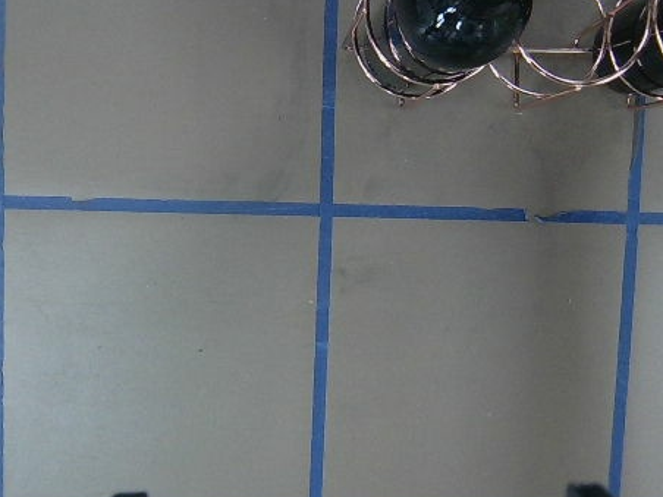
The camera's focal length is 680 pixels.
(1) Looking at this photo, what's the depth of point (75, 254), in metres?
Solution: Roughly 0.501 metres from the viewpoint.
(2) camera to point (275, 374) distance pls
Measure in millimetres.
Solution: Depth: 520 millimetres.
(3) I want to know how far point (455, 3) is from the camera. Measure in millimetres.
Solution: 328 millimetres from the camera.
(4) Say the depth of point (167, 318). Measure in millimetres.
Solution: 510 millimetres from the camera.
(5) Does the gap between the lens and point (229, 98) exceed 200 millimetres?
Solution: yes
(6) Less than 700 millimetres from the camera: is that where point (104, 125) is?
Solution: yes
